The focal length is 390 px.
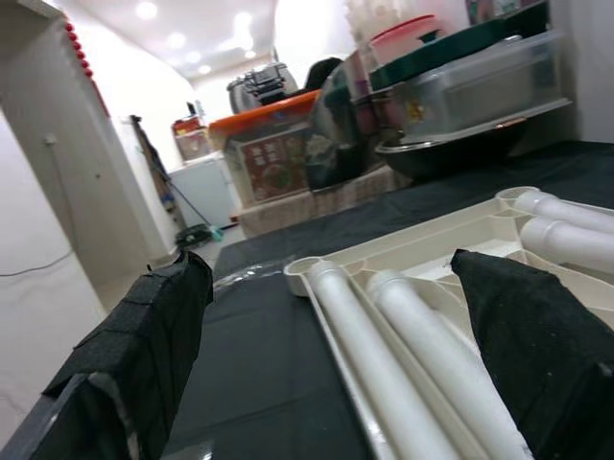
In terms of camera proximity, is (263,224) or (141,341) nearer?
(141,341)

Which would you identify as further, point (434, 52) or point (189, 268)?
point (434, 52)

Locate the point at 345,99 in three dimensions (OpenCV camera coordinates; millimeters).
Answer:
(109, -398, 1181)

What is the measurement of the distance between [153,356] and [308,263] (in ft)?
1.609

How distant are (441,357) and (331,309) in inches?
5.80

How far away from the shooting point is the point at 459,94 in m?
0.795

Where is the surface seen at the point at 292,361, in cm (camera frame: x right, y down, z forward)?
(-1.8, 13.7, 40.2)

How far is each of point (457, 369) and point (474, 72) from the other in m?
0.690

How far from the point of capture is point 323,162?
3.832 feet

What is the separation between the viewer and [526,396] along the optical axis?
0.251 feet

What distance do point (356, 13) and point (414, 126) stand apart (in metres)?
0.676

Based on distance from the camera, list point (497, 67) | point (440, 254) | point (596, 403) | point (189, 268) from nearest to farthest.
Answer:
point (596, 403)
point (189, 268)
point (440, 254)
point (497, 67)

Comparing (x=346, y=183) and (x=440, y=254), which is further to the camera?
(x=346, y=183)

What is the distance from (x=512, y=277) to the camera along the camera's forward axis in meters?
0.083

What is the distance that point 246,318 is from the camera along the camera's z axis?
52.1 cm

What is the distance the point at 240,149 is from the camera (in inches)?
45.51

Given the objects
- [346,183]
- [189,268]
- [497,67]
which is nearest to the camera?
[189,268]

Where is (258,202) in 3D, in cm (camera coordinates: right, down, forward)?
(-16.0, -8.4, 121.0)

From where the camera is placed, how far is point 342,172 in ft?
3.904

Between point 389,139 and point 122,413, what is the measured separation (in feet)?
3.574

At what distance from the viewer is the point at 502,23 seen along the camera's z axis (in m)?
0.821

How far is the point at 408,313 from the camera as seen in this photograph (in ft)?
1.178
